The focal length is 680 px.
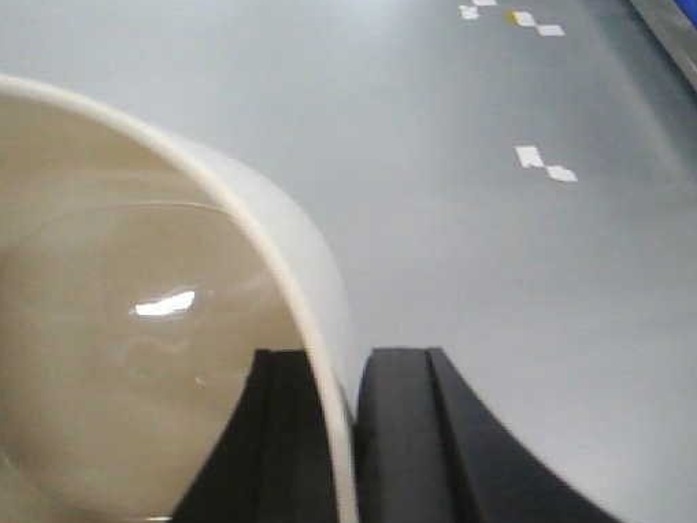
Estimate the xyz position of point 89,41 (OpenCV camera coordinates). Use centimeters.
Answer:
(-68.3, -58.1, 174.6)

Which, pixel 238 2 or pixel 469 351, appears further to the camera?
pixel 238 2

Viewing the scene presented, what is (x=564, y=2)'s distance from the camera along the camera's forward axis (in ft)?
6.25

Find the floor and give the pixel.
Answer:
(321, 45)

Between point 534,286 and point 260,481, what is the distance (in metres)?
1.25

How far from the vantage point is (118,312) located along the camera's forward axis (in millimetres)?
212

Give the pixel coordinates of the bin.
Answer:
(103, 344)

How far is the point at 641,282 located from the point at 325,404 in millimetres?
1325

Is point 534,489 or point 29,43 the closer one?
point 534,489

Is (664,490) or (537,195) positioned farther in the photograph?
(537,195)

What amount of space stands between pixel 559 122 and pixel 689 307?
0.52m

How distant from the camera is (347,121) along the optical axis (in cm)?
154.5

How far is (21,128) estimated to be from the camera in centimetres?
14.8

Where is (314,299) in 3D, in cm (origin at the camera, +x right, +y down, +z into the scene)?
(-0.6, 0.6, 11.7)

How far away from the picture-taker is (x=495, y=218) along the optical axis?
4.537ft

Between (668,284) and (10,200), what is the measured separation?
132.1cm

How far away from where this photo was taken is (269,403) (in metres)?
0.10

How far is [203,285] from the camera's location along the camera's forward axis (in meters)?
0.21

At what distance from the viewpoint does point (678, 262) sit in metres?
1.33
